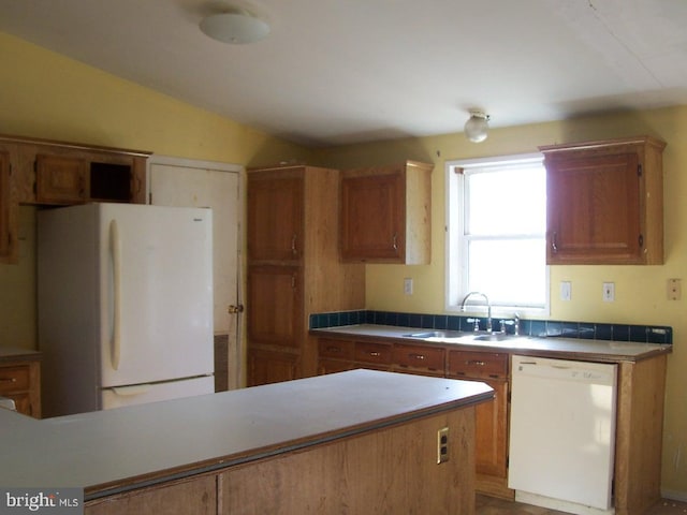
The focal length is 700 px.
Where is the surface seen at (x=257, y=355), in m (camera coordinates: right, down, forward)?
(-0.62, 0.70, 5.00)

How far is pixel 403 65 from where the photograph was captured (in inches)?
148

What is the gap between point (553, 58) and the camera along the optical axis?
342cm

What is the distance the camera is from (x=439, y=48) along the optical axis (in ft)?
11.4

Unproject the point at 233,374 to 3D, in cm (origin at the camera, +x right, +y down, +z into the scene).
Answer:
(-78, 84, 499)

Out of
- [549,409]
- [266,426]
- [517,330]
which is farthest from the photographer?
[517,330]

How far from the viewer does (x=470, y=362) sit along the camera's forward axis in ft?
13.3

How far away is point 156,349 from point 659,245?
2.82 meters

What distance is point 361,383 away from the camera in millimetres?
2432

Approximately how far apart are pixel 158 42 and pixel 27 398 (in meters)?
2.00

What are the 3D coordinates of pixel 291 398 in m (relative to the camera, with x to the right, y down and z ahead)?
(-0.16, 0.43, 2.14)

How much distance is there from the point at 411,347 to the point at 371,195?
1.15 meters

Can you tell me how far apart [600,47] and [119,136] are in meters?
2.85

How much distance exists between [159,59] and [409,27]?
1.57m

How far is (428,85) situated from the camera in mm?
4004

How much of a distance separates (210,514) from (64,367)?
269 cm

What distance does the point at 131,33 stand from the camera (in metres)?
3.72

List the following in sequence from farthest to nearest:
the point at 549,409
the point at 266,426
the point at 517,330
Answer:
the point at 517,330
the point at 549,409
the point at 266,426

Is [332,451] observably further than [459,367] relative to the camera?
No

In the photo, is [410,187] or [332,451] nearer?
[332,451]

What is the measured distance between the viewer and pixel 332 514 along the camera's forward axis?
1838 mm

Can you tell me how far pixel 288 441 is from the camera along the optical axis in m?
1.65

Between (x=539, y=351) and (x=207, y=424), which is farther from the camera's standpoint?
(x=539, y=351)
